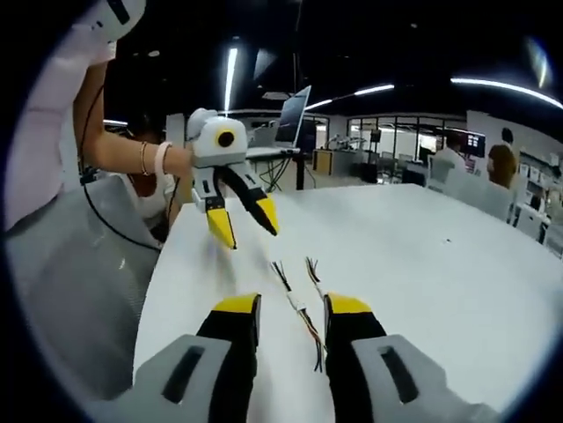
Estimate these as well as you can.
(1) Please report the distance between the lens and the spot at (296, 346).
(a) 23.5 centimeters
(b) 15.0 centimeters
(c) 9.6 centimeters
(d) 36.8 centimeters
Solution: b
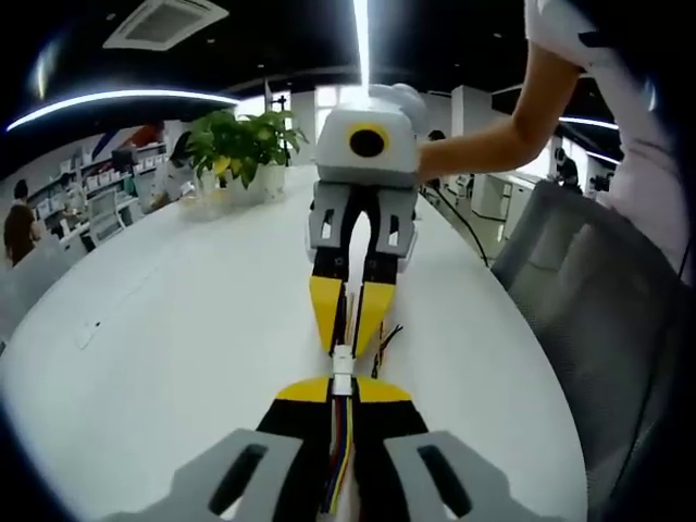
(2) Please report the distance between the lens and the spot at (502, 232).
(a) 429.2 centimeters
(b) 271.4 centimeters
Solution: b
